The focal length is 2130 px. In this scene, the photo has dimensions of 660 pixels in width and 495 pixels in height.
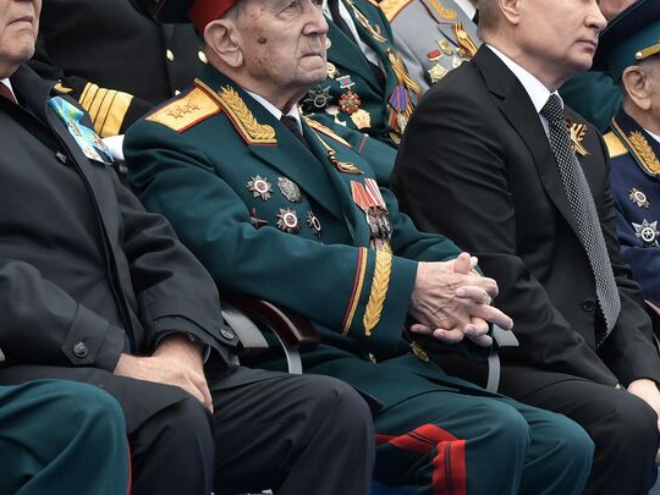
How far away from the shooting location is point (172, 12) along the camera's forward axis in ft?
12.8

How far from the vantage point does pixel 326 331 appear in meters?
3.66

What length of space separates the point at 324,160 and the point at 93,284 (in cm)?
59

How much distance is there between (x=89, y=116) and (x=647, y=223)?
1189mm

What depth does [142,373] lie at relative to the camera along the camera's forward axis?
321cm

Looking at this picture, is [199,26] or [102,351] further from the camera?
[199,26]

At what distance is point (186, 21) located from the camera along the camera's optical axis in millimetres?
3991

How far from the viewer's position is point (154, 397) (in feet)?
9.94

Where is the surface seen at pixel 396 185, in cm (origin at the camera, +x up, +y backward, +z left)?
(12, -412, -13)

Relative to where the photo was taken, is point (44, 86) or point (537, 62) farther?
point (537, 62)

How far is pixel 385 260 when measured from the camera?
354 centimetres

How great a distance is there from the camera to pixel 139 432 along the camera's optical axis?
3.00 metres

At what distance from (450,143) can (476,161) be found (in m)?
0.06

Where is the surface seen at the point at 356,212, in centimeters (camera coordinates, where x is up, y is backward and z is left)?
(6, -376, -5)

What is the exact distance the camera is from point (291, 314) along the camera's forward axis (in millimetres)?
3568

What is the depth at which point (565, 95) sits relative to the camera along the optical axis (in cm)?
464

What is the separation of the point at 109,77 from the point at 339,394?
1.26 m

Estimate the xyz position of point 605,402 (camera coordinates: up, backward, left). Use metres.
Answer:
(-0.27, -3.71, -0.48)

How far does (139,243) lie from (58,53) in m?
0.86

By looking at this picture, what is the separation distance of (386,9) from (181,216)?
1.51 metres
